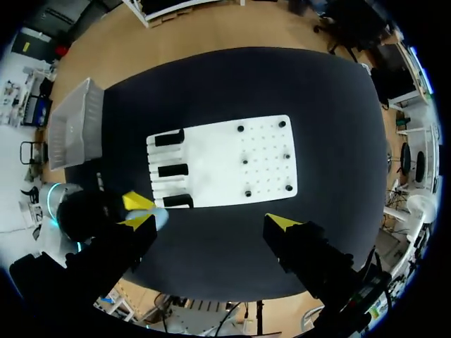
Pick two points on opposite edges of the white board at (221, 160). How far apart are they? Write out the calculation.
True span ≈ 15.6 cm
Opposite edges: (217, 123), (227, 204)
Span in the image = √((227 − 217)² + (204 − 123)²) = 82 px
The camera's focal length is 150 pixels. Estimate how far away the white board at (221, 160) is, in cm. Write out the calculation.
Depth = focal length × true span / span in the image = 150 × 15.6 / 82 = 28.5 cm
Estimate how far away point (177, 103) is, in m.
0.289
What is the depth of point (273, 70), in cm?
25.6
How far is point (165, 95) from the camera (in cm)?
29.3
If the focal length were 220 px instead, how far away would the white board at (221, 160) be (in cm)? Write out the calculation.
Depth = focal length × true span / span in the image = 220 × 15.6 / 82 = 41.9 cm
